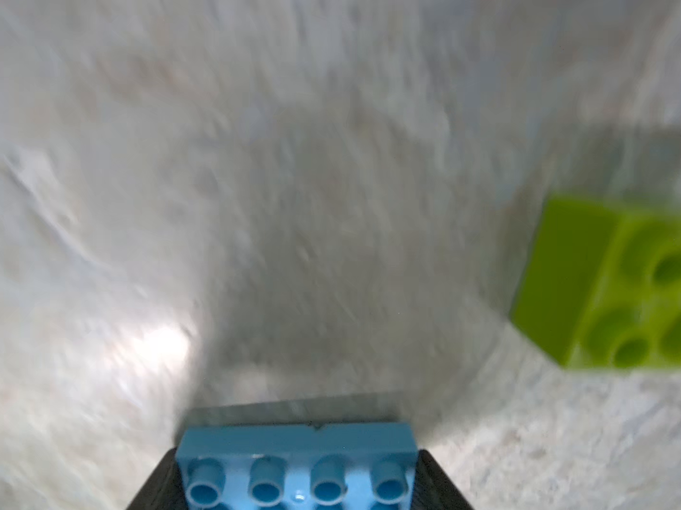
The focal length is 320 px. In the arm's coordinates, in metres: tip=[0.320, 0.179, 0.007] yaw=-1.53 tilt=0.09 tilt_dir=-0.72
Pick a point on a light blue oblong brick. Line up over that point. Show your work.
Light blue oblong brick: at (296, 478)
Where the gripper would land: (306, 468)
Offset right in the image ≈ -0.003 m
Offset up in the image ≈ 0.003 m
Image right, in the arm's axes = (cos(yaw), sin(yaw)) = (cos(-1.53), sin(-1.53)) = (0.041, -0.999)
Image up, in the arm's axes = (-sin(yaw), cos(yaw)) = (0.999, 0.041)
Move = offset right × image right + offset up × image up = -0.003 × (0.041, -0.999) + 0.003 × (0.999, 0.041) = (0.003, 0.003) m
Goal = tip + move = (0.320, 0.179) + (0.003, 0.003) = (0.323, 0.182) m
Length of the move = √(0.003² + 0.003²) = 0.004 m
Lined up already (within 0.02 m)? 0.004 < 0.02, so yes
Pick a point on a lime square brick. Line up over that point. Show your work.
Lime square brick: at (632, 284)
Where the gripper would land: (306, 468)
Offset right in the image ≈ 0.062 m
Offset up in the image ≈ 0.060 m
Image right, in the arm's axes = (cos(yaw), sin(yaw)) = (cos(-1.53), sin(-1.53)) = (0.041, -0.999)
Image up, in the arm's axes = (-sin(yaw), cos(yaw)) = (0.999, 0.041)
Move = offset right × image right + offset up × image up = 0.062 × (0.041, -0.999) + 0.060 × (0.999, 0.041) = (0.062, -0.059) m
Goal = tip + move = (0.320, 0.179) + (0.062, -0.059) = (0.382, 0.120) m
Length of the move = √(0.062² + (-0.059)²) = 0.086 m
Lined up already (within 0.02 m)? 0.086 ≥ 0.02, so no
